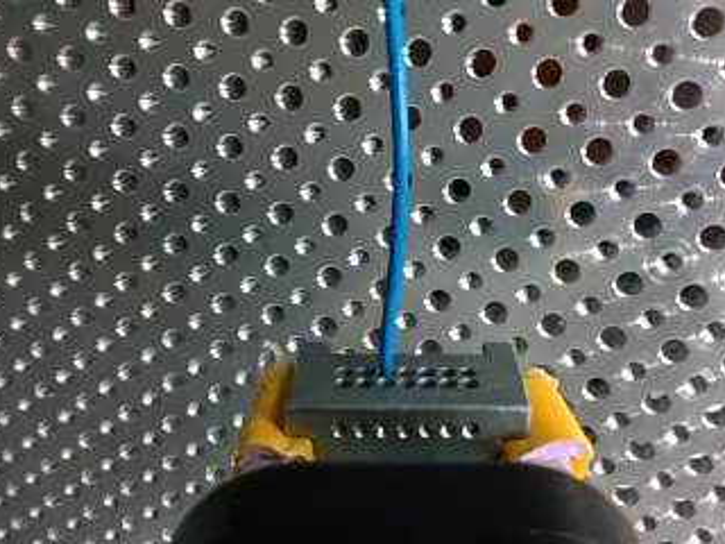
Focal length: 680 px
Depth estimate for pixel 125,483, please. Roughly 30.8 centimeters
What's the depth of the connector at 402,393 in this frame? Roughly 11.5 centimeters
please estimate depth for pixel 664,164 Roughly 20.9 centimeters
